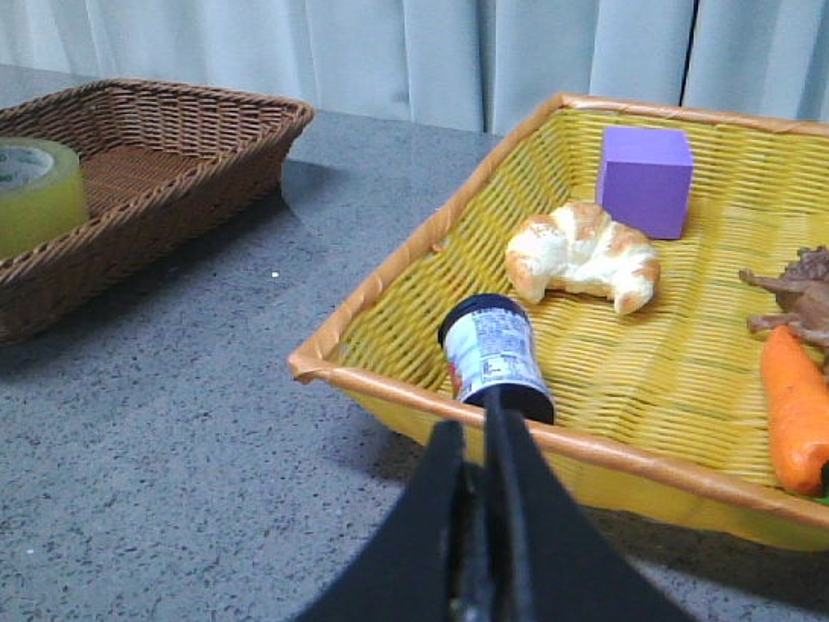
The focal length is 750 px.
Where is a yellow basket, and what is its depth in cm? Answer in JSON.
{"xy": [659, 432], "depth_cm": 37.7}
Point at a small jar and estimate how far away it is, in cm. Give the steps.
Position in the image: (487, 332)
Edge pixels: (450, 376), (533, 353)
Apparent span = √((533 - 450)² + (376 - 353)²) = 86 px
Physical span ≈ 4.2 cm
Depth = focal length × physical span / apparent span = 750 × 4.2 / 86 = 36.6 cm
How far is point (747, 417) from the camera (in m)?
0.39
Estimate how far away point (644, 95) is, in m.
0.71
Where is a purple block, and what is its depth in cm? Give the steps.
Position in the image: (648, 165)
Edge pixels: (599, 175), (690, 187)
Apparent span = √((690 - 599)² + (187 - 175)²) = 92 px
Physical span ≈ 6.3 cm
Depth = focal length × physical span / apparent span = 750 × 6.3 / 92 = 51.4 cm
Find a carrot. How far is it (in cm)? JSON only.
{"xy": [811, 431], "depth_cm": 32.1}
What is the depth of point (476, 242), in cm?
48.4
